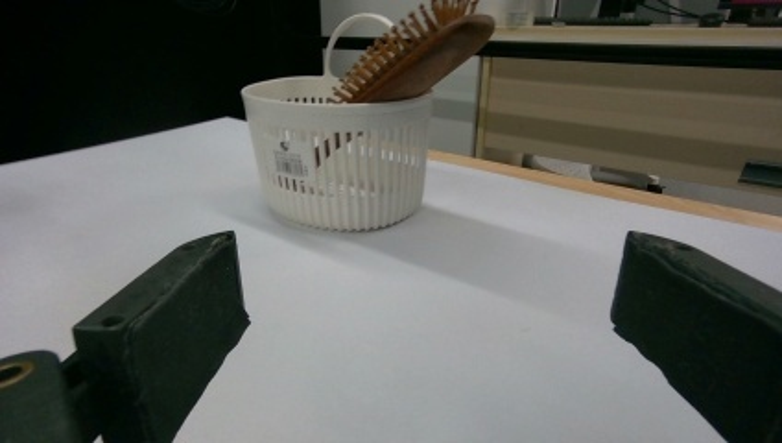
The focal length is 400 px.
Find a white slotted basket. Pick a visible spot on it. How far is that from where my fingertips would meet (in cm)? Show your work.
Where the fingertips would meet: at (421, 244), depth ≈ 11.2 cm
White slotted basket: at (340, 152), depth ≈ 28.6 cm
Forward = object depth − fingertip depth = 28.6 − 11.2 = 17.4 cm
Right of the fingertips ≈ -4.4 cm
Down from the fingertips ≈ -5.6 cm
Total distance = √(forward² + right² + down²) = √(17.4² + (-4.4)² + (-5.6)²) = 18.8 cm
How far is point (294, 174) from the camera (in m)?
0.30
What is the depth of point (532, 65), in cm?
132.2
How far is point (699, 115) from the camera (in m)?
1.13
